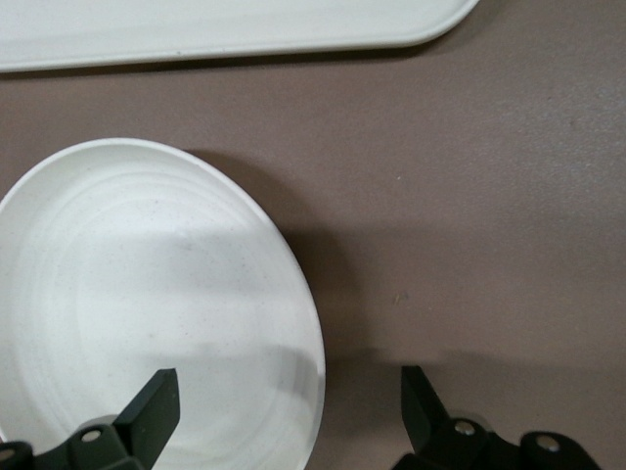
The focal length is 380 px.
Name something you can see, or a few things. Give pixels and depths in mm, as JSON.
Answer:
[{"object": "plate", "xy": [148, 313], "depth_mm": 201}]

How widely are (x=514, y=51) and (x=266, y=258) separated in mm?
133

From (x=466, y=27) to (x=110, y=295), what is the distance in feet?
0.708

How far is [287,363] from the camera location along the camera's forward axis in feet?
0.578

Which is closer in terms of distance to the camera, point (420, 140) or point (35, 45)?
point (420, 140)

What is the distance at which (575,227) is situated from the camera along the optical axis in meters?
0.147

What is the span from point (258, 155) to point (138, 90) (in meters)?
0.076

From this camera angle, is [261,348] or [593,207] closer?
[593,207]

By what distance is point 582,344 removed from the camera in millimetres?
150

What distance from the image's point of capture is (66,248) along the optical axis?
0.672ft

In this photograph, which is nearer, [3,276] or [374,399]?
[374,399]

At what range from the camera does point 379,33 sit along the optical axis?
15.7 cm

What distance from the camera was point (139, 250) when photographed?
0.198m

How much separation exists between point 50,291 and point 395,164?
0.200m

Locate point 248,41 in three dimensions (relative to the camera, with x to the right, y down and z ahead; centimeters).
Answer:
(-3.0, -8.9, 17.2)

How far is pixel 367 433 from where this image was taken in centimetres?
17.8

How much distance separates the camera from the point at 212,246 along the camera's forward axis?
0.186 meters

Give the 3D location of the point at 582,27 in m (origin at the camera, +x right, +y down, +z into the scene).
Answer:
(0.100, -0.078, 0.141)
